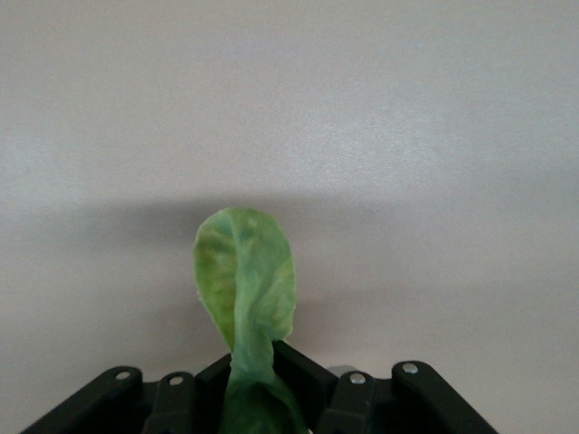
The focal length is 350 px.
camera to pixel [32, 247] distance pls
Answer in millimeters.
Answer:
226 mm
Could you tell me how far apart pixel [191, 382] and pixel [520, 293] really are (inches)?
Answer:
8.3 in
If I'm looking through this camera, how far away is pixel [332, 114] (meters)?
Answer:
0.212 m
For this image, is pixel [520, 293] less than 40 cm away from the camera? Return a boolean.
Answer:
true
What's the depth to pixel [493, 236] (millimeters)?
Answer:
218 mm
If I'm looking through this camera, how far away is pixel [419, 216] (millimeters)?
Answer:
217 mm
